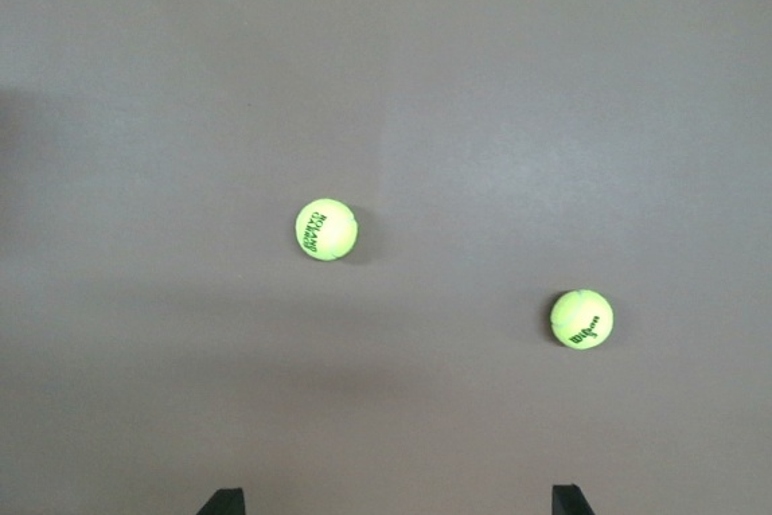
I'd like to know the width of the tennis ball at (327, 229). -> Looks like 6.6 centimeters.
